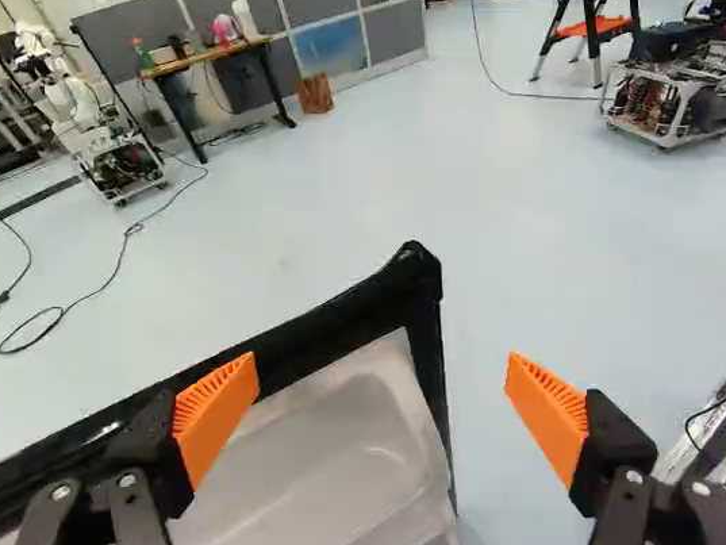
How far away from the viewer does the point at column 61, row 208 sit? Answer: Its depth is about 286.9 cm.
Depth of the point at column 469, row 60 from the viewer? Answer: Around 370.7 cm.
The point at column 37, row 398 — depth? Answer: It's about 131.8 cm away.
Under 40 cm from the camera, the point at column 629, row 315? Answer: no
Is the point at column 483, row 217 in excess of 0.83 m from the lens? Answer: yes
